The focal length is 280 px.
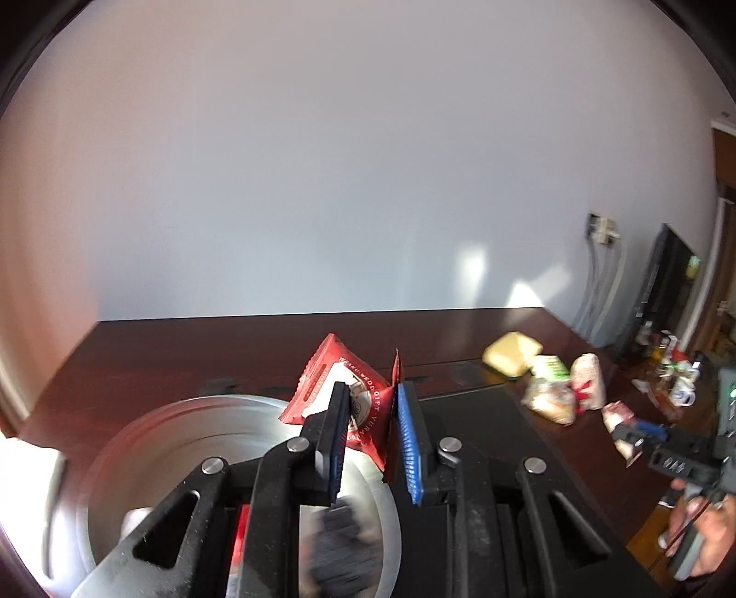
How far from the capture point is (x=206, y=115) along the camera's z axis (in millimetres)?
329

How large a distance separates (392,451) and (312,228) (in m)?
0.441

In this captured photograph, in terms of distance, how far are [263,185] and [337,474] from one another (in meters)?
0.473

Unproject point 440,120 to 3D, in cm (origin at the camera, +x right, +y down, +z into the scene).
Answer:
(13.2, -36.6, 42.5)

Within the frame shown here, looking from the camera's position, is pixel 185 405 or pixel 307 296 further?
pixel 307 296

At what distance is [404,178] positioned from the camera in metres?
0.473

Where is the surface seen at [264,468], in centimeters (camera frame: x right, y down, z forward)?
(-2.8, 4.1, 6.4)

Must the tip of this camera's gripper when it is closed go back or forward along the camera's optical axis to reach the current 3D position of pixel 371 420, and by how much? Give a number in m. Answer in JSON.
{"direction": "back", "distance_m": 0.019}

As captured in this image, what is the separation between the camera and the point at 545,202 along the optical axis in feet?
1.822

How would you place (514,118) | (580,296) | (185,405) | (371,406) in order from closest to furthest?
1. (371,406)
2. (185,405)
3. (514,118)
4. (580,296)

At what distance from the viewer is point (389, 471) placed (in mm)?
112

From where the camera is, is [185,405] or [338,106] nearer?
[185,405]

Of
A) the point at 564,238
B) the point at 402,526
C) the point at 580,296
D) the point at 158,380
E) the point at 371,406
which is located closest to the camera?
the point at 371,406

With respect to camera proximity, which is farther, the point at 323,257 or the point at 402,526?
the point at 323,257

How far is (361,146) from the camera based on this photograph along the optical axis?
427 millimetres

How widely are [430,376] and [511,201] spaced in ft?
1.408

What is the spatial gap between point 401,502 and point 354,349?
27.0 centimetres

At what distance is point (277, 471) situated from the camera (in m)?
0.063

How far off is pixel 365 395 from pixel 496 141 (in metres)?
0.587

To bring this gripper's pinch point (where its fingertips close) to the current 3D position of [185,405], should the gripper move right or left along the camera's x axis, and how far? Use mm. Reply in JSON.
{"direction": "left", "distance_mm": 191}

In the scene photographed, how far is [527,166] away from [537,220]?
138 mm

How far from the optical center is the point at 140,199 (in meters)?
0.361

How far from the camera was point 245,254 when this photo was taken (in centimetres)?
47.3

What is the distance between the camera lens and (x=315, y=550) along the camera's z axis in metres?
0.155

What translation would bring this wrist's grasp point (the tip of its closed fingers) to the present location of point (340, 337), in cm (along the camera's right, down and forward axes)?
(-5.2, 0.3, 36.7)

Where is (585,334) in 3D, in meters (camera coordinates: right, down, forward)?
(0.820, 0.071, 0.849)

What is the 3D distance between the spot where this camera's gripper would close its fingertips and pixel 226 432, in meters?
0.221
